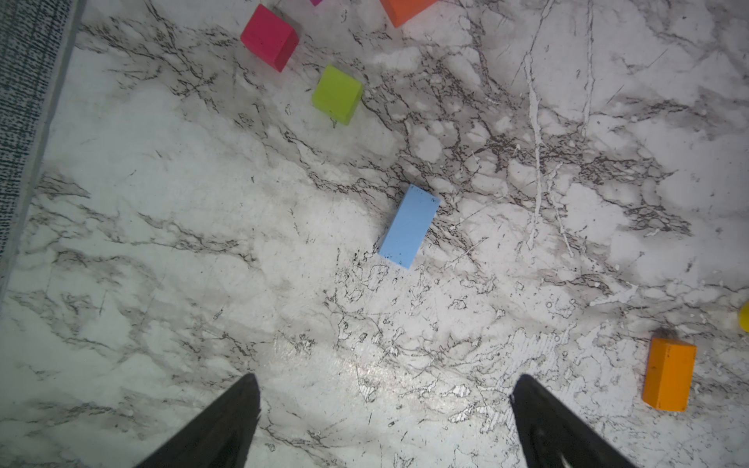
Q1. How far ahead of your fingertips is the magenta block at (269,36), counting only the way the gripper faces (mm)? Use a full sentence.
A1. The along-axis distance from the fingertips to the magenta block at (269,36) works out to 184 mm.

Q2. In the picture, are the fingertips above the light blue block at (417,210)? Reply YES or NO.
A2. NO.

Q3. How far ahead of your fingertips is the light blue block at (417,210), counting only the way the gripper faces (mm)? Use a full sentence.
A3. The along-axis distance from the fingertips to the light blue block at (417,210) works out to 140 mm.

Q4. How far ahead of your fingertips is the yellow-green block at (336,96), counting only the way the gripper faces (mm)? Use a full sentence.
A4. The along-axis distance from the fingertips to the yellow-green block at (336,96) works out to 170 mm.

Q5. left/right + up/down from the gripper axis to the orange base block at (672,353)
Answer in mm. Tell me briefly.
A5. Move 257 mm right and 101 mm down.

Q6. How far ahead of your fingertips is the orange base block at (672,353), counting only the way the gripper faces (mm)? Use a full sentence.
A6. The along-axis distance from the fingertips to the orange base block at (672,353) works out to 102 mm.

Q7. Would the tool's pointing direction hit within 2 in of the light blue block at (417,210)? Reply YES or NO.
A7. YES.

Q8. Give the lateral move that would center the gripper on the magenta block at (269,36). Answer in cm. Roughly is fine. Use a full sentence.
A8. In the left-right direction, the magenta block at (269,36) is displaced from the claw by 9 cm left.

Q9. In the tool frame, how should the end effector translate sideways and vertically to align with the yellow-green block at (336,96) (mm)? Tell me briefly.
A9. Shift 35 mm left and 90 mm up.

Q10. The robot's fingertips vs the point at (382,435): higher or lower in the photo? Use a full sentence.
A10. The robot's fingertips are higher in the photo.

